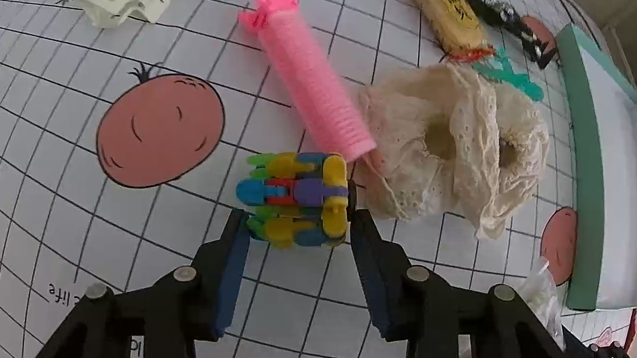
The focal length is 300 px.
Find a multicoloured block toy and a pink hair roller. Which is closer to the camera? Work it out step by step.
Multicoloured block toy: pixel (299, 196), depth ≈ 10.2 cm
Pink hair roller: pixel (335, 123), depth ≈ 12.7 cm
Comparison: 10.2 < 12.7
Closer: multicoloured block toy
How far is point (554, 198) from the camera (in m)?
0.168
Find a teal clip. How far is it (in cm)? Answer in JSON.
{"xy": [504, 74], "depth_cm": 18.2}
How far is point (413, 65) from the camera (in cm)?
18.2
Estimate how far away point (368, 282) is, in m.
0.086
